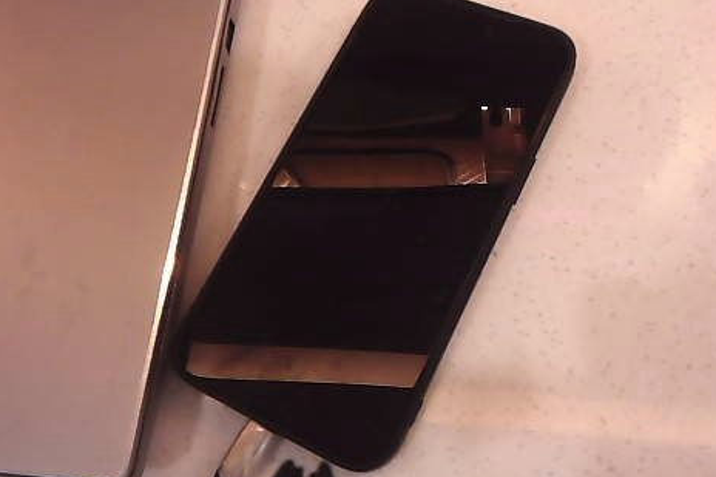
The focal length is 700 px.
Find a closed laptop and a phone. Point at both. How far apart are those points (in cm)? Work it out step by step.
Closed laptop: pixel (27, 159), depth: about 24.6 cm
Phone: pixel (381, 223), depth: about 23.3 cm
Gap across the image: about 12.6 cm
Depth gap = 24.6 - 23.3 = 1.3 cm
Distance = sqrt(gap across the image^2 + depth gap^2) = sqrt(12.6^2 + 1.3^2) = 12.7 cm
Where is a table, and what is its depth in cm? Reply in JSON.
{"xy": [704, 317], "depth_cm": 21.6}
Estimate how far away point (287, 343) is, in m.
0.221
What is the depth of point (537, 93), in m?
0.244
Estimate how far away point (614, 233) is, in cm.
22.9
